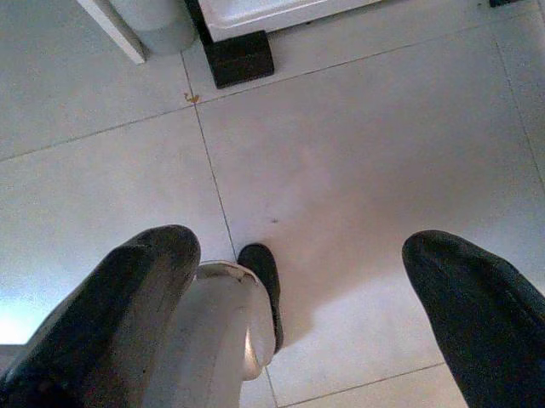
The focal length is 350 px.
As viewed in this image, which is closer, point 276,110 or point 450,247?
point 450,247

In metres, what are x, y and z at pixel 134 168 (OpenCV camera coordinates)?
(-0.262, -0.062, 0.647)

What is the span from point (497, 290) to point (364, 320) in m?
0.606

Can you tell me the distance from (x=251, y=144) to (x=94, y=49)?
1.178ft

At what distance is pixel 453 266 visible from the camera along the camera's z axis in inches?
3.12

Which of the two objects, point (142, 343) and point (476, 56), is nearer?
point (142, 343)

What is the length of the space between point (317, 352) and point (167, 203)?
39.0 centimetres

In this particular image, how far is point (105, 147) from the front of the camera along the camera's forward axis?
650 mm

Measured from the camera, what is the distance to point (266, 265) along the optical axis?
1.988 ft

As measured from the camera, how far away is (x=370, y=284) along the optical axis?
0.630 metres

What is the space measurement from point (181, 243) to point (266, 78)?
0.603 m

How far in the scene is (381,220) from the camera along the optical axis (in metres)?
0.634

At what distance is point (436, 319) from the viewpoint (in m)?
0.088

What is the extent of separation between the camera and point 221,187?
64.3 centimetres

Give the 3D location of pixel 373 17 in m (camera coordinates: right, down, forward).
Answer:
(0.190, -0.352, 0.652)

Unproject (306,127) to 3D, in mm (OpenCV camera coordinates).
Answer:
(62, -138, 645)

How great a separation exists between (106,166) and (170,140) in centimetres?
13.1

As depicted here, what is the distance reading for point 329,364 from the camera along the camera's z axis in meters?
0.626

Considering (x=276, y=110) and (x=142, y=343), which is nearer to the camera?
(x=142, y=343)

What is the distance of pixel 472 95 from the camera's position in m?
0.646

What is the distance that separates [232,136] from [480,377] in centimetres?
60.9
